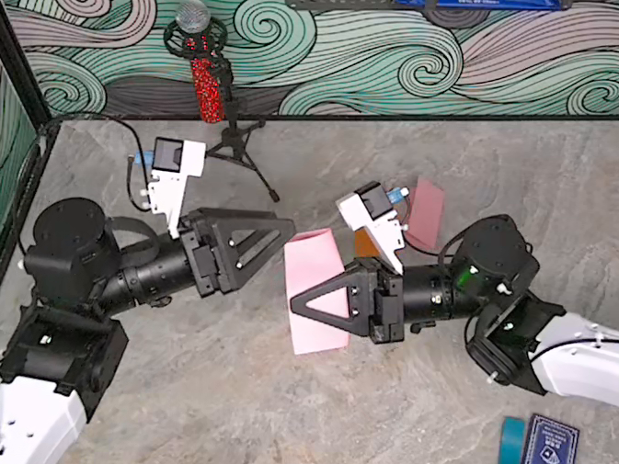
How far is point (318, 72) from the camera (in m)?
1.197
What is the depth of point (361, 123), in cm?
124.1
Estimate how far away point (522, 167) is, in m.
1.171
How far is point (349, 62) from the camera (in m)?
1.191
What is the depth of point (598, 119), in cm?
125.4
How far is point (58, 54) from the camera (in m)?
1.174
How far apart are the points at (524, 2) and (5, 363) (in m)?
0.752
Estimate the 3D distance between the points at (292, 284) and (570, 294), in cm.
53.9
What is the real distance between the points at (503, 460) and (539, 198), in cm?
44.7
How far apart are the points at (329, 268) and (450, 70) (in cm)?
66.2
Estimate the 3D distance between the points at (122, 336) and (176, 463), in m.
0.347
